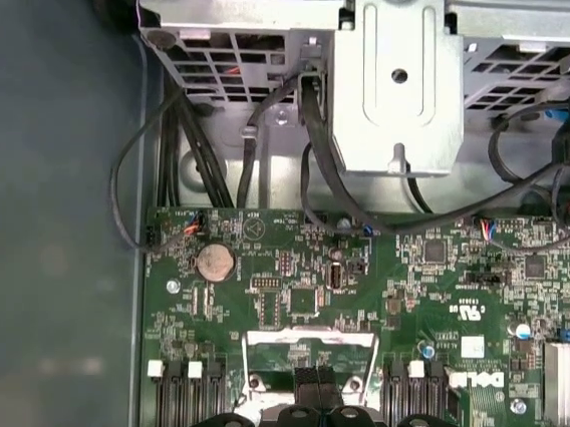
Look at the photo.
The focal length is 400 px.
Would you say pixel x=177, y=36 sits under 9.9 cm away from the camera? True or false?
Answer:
false
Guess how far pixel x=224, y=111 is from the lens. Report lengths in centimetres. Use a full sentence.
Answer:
Pixel x=224, y=111 is at a depth of 24.5 cm.
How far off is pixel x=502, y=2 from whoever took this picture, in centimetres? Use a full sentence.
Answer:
The camera sees pixel x=502, y=2 at a depth of 14.7 cm.
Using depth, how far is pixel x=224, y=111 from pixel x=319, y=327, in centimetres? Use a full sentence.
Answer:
The vector from pixel x=224, y=111 to pixel x=319, y=327 has a length of 14.0 cm.
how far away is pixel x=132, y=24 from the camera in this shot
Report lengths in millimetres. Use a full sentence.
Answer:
From the viewpoint of this photo, pixel x=132, y=24 is 181 mm away.
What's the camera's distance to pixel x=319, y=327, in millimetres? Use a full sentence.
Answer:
The estimated depth of pixel x=319, y=327 from the camera is 219 mm.
